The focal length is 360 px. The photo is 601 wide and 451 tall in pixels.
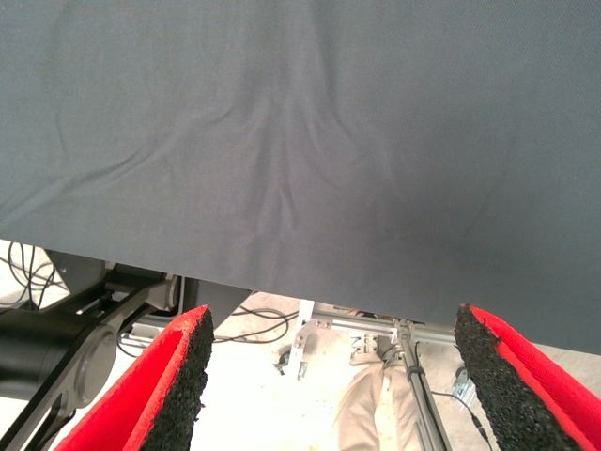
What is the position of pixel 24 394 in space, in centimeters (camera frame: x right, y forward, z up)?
(-39.7, 51.1, -23.1)

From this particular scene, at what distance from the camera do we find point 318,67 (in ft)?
0.757

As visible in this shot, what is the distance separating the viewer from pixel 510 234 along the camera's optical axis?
0.273 meters

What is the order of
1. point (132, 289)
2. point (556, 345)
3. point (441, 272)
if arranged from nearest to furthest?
point (441, 272) → point (556, 345) → point (132, 289)

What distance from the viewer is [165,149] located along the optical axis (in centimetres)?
25.3

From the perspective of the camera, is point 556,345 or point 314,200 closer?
point 314,200

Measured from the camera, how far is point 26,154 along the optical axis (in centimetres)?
25.6

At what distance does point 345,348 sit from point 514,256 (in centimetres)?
138.5

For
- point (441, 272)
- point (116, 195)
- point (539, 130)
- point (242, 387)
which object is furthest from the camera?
point (242, 387)

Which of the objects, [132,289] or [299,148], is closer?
[299,148]

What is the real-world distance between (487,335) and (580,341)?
311 mm

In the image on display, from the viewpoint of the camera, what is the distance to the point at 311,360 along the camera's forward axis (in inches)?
63.34

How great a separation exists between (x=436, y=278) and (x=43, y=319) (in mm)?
587

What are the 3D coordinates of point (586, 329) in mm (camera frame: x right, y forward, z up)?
(242, 305, -83)

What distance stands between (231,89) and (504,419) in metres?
0.228

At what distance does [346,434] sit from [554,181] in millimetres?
1099

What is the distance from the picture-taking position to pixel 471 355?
0.290ft

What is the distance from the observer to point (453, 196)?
26.3 centimetres

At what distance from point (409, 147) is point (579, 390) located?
206mm

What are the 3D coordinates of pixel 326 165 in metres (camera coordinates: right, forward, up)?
(0.017, 0.257, 0.047)

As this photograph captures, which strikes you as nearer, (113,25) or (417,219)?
(113,25)

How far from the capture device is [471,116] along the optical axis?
0.790ft

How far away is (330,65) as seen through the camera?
23.0cm
